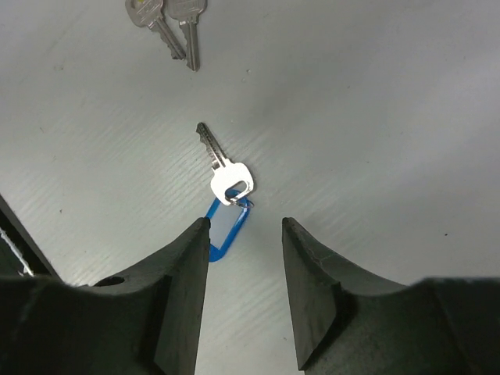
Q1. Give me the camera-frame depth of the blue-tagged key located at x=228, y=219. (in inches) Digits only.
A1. 7.3

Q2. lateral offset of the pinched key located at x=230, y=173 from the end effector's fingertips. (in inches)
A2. left by 0.4

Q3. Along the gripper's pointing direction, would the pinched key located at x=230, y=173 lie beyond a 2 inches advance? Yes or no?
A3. no

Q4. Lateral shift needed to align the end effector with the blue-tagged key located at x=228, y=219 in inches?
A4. left by 0.4

